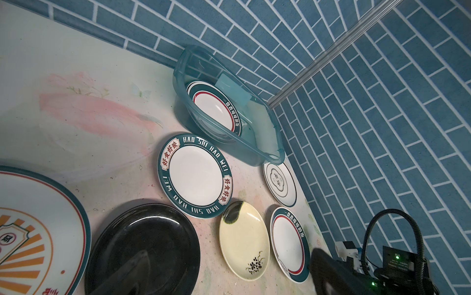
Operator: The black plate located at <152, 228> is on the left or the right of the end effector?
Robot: left
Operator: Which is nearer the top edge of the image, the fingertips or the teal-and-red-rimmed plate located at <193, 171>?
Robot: the teal-and-red-rimmed plate located at <193, 171>
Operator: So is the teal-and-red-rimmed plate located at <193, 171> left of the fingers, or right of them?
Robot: left
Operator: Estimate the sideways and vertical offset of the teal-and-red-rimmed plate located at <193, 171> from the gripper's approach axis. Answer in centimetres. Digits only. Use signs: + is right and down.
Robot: -7.5, 9.5
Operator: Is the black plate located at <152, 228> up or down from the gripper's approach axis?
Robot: down
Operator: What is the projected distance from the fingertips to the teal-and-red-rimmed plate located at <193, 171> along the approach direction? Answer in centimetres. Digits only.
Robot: 25.8
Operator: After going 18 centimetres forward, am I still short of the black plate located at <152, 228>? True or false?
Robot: false
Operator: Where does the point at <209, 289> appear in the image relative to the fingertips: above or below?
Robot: below
